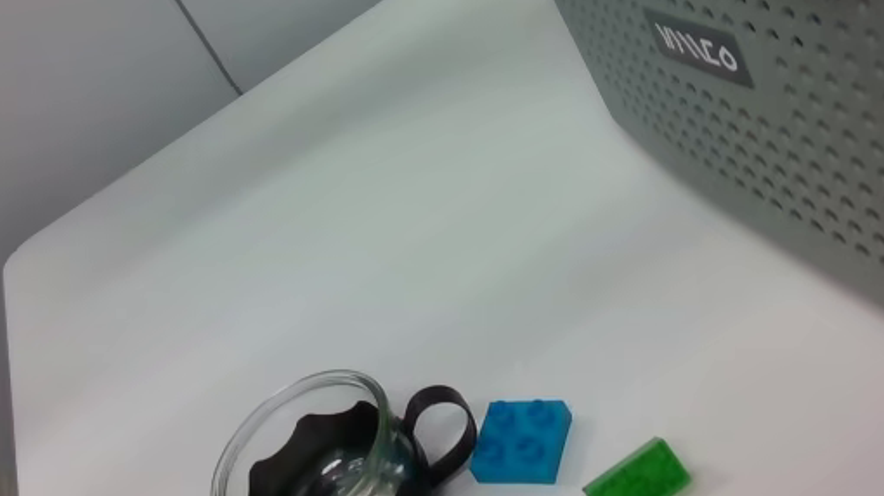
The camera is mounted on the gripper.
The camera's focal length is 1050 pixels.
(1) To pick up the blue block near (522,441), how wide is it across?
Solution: 1.3 inches.
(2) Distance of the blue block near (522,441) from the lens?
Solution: 15.2 inches.
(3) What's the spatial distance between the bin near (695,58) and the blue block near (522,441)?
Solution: 5.9 inches.
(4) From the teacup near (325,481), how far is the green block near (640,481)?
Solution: 4.9 inches.
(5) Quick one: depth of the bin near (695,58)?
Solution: 14.4 inches.
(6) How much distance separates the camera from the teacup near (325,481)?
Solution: 16.3 inches.
